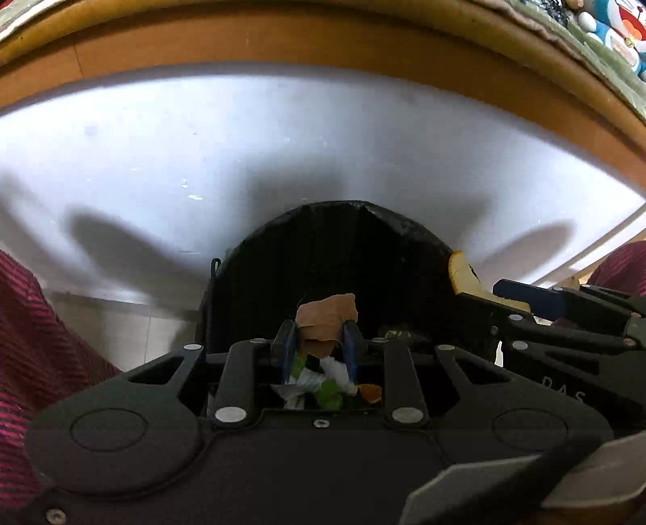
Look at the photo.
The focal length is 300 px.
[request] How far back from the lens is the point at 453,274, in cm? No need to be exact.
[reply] Roughly 18 centimetres.
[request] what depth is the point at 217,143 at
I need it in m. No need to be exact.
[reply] Roughly 0.23 metres.
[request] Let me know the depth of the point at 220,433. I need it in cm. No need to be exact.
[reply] Roughly 5 centimetres.
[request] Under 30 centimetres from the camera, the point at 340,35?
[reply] Yes.
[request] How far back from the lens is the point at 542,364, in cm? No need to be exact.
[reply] Roughly 9 centimetres.
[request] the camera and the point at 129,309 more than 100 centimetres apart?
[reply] No.
